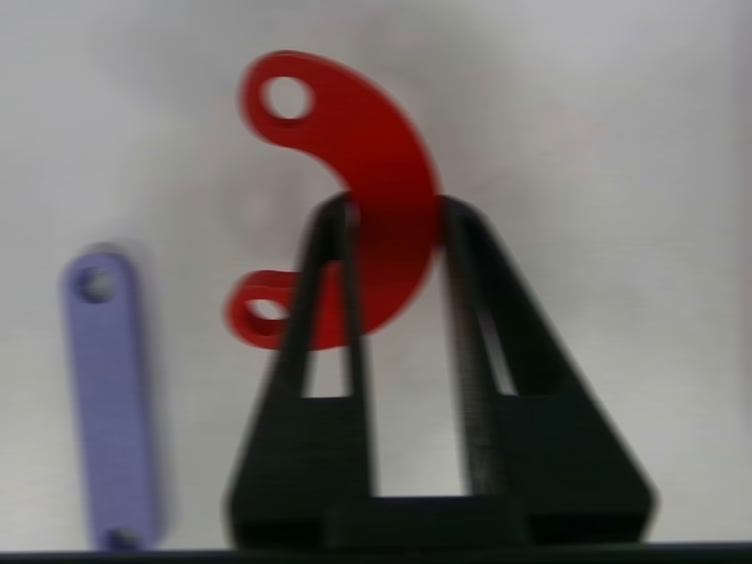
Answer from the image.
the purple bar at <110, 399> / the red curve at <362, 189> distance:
9.3 cm.
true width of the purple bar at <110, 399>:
2.0 cm.
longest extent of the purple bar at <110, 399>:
7.8 cm.
